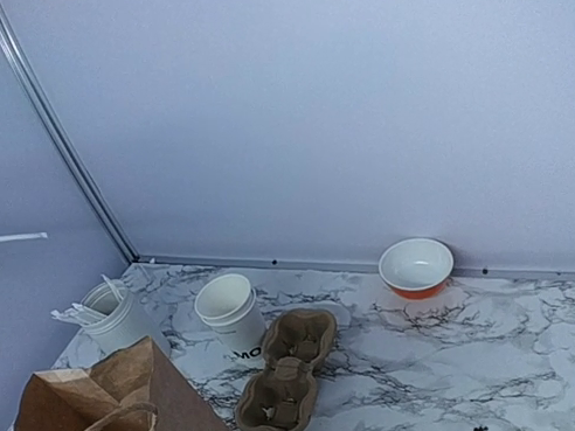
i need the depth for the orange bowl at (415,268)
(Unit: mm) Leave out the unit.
631
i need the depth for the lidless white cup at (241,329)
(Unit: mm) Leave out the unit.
572
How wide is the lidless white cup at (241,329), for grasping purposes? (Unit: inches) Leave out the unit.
3.0
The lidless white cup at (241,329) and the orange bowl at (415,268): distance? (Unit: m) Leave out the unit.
0.294
